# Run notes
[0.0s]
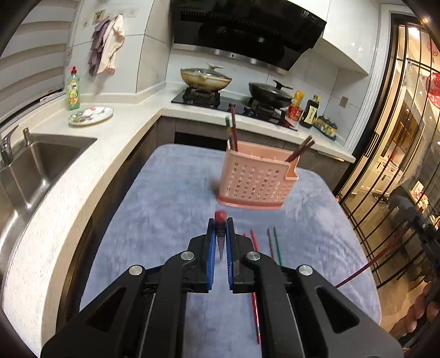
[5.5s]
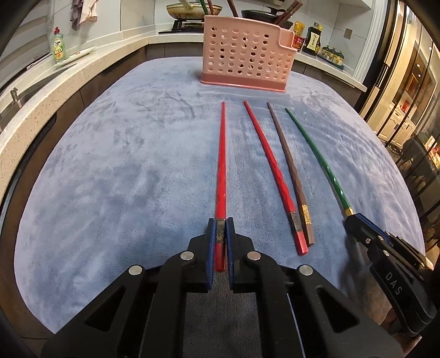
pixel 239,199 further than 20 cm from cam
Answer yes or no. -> No.
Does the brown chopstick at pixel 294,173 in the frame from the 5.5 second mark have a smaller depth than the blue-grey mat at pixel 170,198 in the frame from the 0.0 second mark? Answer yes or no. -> Yes.
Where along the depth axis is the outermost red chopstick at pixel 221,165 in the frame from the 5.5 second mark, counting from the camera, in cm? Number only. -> 16.8
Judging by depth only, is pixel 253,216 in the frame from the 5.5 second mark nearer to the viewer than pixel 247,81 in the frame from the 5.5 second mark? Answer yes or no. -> Yes.
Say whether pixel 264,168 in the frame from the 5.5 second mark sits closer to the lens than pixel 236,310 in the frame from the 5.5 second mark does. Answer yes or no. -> No.
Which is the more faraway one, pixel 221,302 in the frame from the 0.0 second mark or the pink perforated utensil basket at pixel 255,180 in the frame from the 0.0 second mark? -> pink perforated utensil basket at pixel 255,180 in the frame from the 0.0 second mark
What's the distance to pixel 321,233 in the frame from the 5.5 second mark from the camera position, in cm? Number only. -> 13.2
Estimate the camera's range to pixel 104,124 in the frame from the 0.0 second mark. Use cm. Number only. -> 46.6
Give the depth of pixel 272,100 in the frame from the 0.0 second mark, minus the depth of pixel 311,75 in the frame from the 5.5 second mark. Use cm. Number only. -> 21.5
